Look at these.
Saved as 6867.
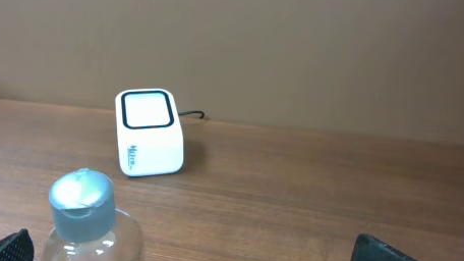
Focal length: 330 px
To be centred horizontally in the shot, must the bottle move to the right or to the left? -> right
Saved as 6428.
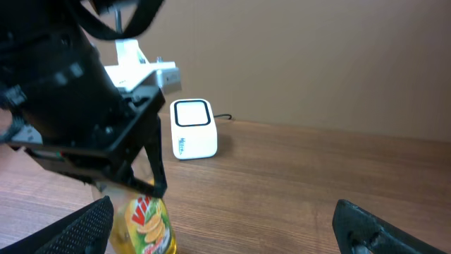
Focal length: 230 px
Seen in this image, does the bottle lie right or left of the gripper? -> left
